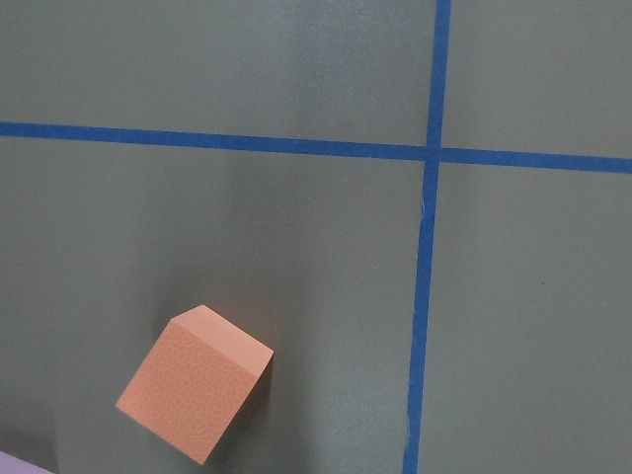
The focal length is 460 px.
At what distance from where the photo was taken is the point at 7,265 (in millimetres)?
329

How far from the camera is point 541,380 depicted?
12.41 inches

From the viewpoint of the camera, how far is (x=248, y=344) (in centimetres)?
29.8

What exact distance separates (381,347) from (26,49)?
33.2 cm

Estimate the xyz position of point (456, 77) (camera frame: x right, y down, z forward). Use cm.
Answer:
(9.7, -10.9, 31.5)

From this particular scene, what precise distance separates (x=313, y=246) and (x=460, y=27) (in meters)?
0.183

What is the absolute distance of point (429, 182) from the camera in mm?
317

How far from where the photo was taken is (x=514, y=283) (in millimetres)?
315

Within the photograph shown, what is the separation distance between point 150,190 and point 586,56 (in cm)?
31.7

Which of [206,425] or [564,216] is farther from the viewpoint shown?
[564,216]

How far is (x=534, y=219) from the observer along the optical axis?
314 mm

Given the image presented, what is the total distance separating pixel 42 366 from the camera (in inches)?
12.92

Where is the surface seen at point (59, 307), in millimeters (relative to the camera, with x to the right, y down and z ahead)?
(-185, 52, 328)

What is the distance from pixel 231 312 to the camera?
0.323m

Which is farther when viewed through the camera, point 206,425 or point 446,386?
point 446,386

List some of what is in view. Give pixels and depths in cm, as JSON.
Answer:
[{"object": "orange block", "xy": [194, 394], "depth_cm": 25.1}]

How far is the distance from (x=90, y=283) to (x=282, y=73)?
0.203 meters
